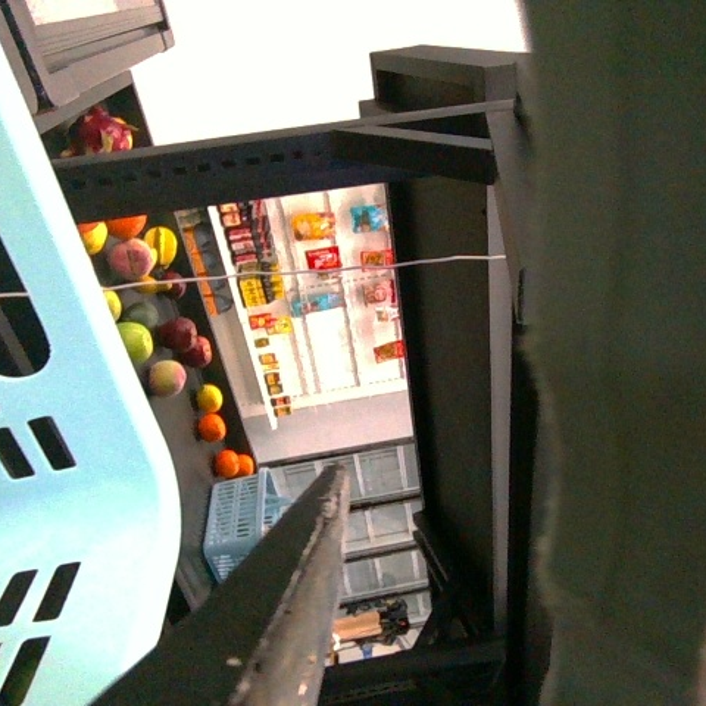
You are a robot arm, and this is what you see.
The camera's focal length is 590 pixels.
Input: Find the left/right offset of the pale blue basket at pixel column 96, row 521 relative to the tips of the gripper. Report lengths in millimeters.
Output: 132 millimeters to the left
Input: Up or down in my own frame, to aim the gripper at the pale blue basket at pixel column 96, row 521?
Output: Down
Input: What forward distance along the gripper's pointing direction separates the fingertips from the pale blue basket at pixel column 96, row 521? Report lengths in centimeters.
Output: About 9.0 centimeters
